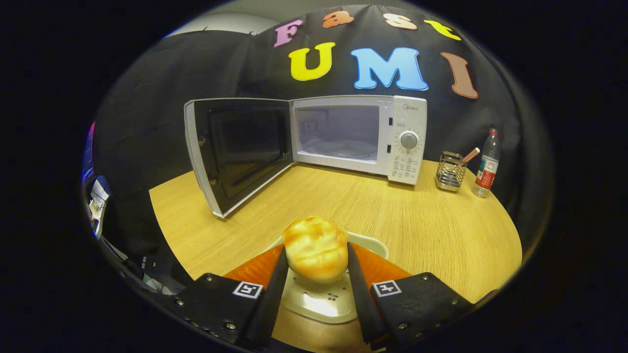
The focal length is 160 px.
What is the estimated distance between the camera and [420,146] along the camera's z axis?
0.30 meters

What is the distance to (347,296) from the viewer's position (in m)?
0.13

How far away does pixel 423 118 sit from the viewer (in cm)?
27.0

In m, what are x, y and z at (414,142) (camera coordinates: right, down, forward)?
(0.214, -0.103, 0.304)

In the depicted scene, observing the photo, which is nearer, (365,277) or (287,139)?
(365,277)

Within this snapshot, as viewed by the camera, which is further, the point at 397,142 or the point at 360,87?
the point at 360,87

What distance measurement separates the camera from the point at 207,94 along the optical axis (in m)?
0.70

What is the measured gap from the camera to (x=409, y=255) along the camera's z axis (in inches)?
7.30

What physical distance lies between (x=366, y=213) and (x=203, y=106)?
1.207ft

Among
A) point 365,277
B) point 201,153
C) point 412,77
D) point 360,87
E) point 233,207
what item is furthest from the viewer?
point 360,87

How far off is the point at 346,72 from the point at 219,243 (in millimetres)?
860

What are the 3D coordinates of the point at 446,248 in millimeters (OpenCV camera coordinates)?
(204, 120, 173)

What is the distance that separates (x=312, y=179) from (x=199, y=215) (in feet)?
1.09

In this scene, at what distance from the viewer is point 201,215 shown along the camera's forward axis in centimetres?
29.7

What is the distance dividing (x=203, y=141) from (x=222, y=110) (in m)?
0.07

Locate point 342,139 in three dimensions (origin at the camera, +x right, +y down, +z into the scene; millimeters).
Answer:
(85, -179, 554)

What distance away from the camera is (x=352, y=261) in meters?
0.11

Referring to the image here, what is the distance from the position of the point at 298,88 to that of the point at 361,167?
26.21 inches

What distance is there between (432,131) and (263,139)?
64.8cm

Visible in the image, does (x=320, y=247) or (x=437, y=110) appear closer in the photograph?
(x=320, y=247)

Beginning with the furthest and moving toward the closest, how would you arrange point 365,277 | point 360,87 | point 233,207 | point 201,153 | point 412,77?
1. point 360,87
2. point 412,77
3. point 233,207
4. point 201,153
5. point 365,277

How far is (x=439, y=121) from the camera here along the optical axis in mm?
482

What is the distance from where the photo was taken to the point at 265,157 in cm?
38.9
